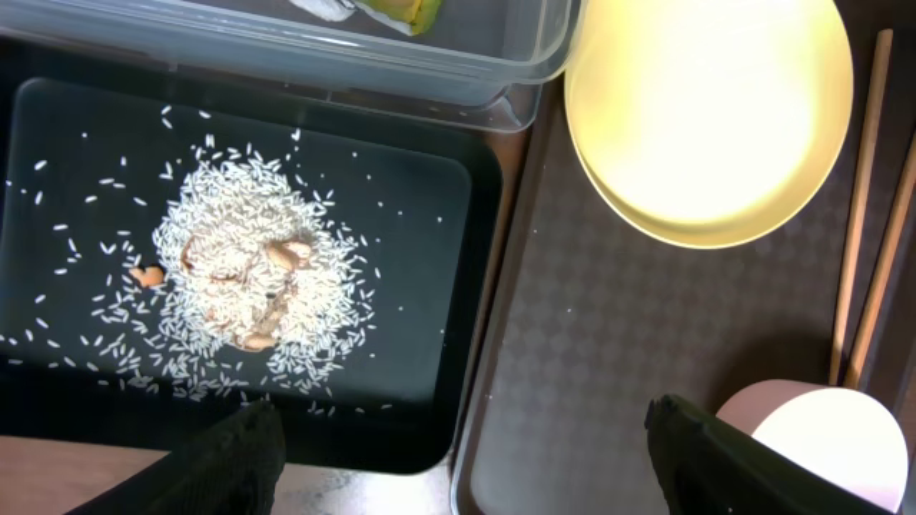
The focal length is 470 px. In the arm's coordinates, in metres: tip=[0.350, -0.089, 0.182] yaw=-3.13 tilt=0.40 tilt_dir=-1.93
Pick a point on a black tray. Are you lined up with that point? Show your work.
Black tray: at (72, 93)
Where the gripper would land: (411, 288)
Gap right in the image: about -0.181 m
Gap up in the image: about 0.107 m
Image right, in the arm's axes = (cos(yaw), sin(yaw)) = (cos(-3.13), sin(-3.13)) = (-1.000, -0.012)
Image up, in the arm's axes = (-sin(yaw), cos(yaw)) = (0.012, -1.000)
Move = gap right * image right + gap up * image up = -0.181 * (-1.000, -0.012) + 0.107 * (0.012, -1.000) = (0.182, -0.105) m
Target = tip + move = (0.350, -0.089) + (0.182, -0.105) = (0.532, -0.194) m
Length of the move = sqrt(0.182^2 + (-0.105)^2) = 0.210 m
Lined up (within 0.02 m)? 0.210 >= 0.02, so no
